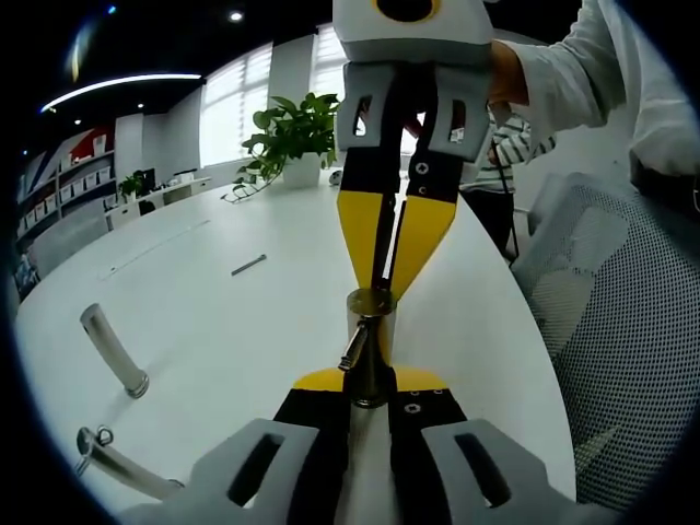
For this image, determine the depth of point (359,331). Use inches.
3.4in.
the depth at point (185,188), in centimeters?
233.7cm.
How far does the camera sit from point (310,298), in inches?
7.9in.
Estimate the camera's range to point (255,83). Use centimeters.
224.9cm.
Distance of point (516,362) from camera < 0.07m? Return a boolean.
False
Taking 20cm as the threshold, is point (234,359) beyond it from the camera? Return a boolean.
False
